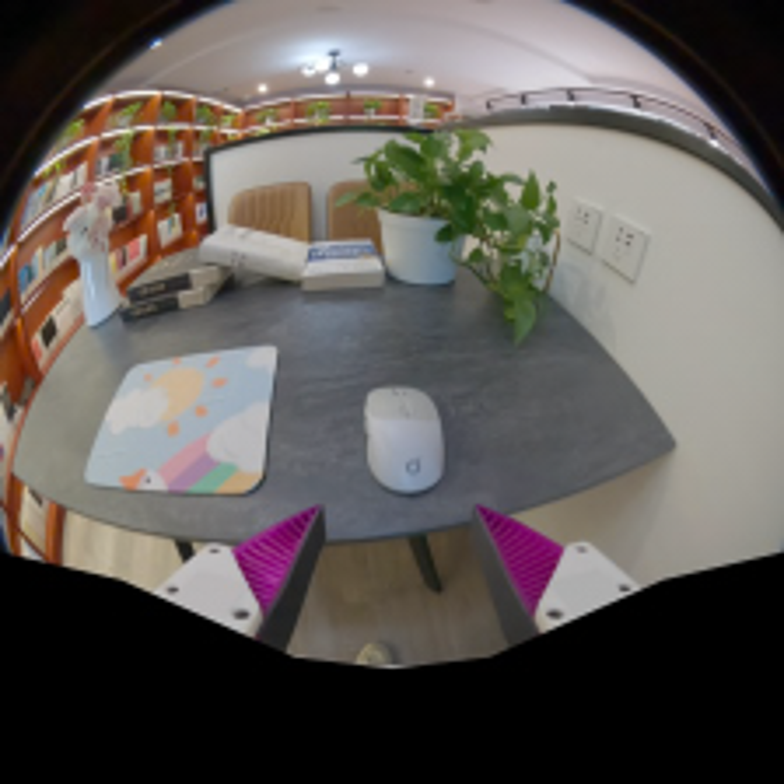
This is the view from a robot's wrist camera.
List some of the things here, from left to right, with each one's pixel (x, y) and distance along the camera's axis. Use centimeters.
black book: [180, 271], 43.9 cm
colorful mouse pad: [194, 421], 27.0 cm
white book: [236, 246], 45.1 cm
brown wooden chair: [278, 208], 112.9 cm
white book: [330, 264], 51.4 cm
brown wooden chair: [341, 222], 98.1 cm
white computer mouse: [404, 428], 23.6 cm
green potted plant: [435, 201], 38.7 cm
white wall socket: [586, 222], 39.9 cm
white wall socket: [624, 246], 32.6 cm

